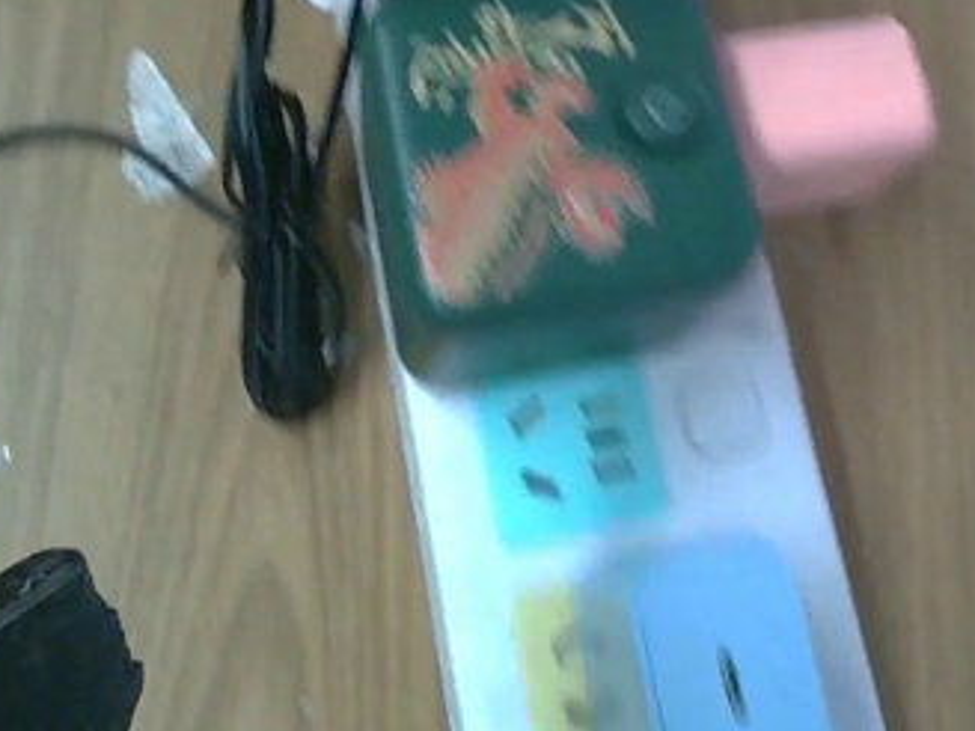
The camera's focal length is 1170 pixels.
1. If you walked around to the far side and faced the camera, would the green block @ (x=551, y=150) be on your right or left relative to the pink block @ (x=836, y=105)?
right
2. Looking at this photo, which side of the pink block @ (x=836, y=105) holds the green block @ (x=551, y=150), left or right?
left
